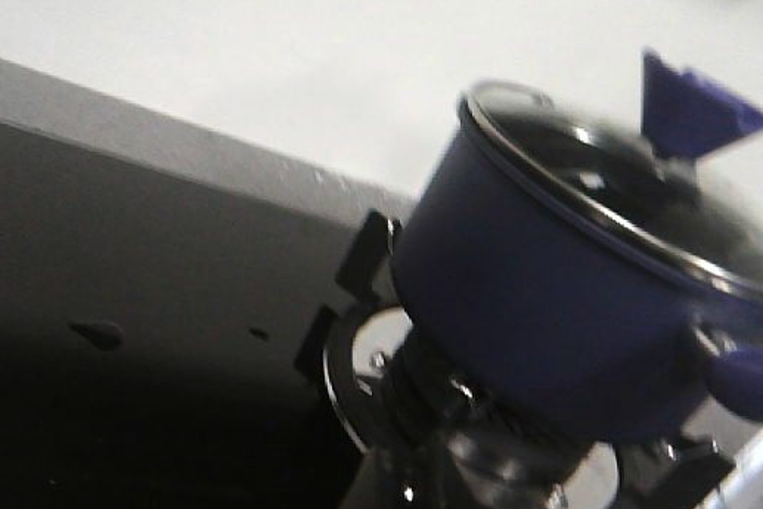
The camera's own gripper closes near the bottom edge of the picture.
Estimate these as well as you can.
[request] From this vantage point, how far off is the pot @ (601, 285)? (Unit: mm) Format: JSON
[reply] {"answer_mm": 250}
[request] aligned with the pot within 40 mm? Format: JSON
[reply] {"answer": false}
